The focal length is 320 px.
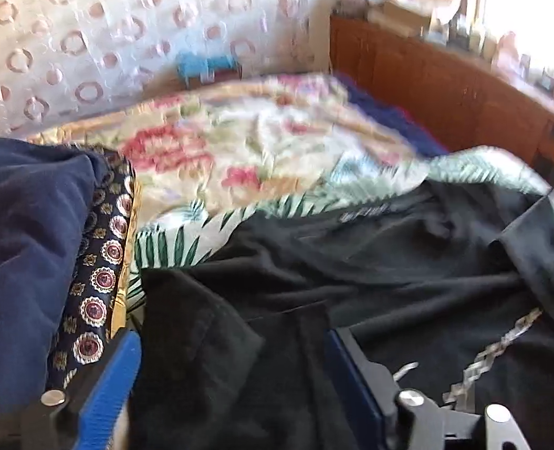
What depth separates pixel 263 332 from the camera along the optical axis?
0.614 ft

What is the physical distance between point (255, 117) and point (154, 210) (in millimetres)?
476

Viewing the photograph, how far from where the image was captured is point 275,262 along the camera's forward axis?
0.221m

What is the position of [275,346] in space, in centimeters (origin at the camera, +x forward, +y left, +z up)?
(18.0, 0.0, -7.2)

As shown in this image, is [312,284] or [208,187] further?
[208,187]

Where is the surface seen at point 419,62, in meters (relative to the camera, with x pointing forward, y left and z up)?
(1.314, -0.720, 0.798)

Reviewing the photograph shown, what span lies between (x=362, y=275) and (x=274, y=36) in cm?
185.5

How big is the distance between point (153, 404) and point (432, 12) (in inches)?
73.03

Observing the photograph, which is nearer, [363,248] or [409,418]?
[409,418]

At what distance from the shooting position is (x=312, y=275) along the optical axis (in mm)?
219

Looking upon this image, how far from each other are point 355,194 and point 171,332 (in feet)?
0.682

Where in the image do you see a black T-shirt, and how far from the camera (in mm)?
(424, 289), 207 mm

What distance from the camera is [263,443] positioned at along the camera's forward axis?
13.8 centimetres

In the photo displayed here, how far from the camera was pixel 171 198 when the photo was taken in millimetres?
651

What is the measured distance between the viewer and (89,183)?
16.5 cm

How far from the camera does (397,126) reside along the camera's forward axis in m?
0.931

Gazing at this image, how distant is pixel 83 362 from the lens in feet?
0.384

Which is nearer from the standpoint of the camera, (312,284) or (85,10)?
(312,284)
